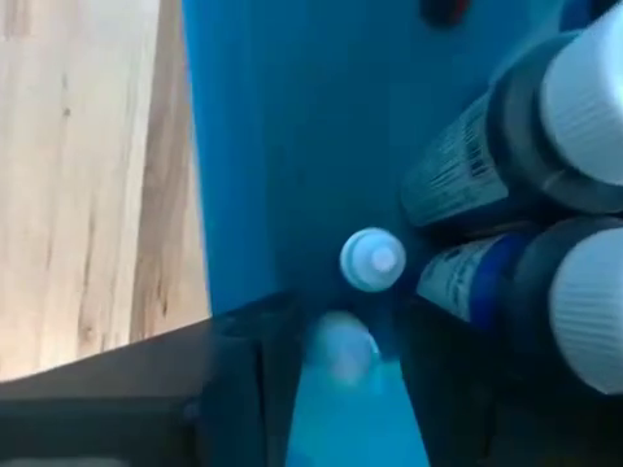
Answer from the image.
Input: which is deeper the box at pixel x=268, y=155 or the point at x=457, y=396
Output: The box at pixel x=268, y=155
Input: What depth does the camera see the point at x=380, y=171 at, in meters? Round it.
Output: 0.15 meters
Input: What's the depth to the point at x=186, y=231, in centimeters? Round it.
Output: 15 centimeters
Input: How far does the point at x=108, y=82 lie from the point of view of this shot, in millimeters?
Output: 155 millimeters
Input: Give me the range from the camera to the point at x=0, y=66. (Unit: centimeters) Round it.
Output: 16 centimeters
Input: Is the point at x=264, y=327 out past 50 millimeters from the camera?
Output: Yes
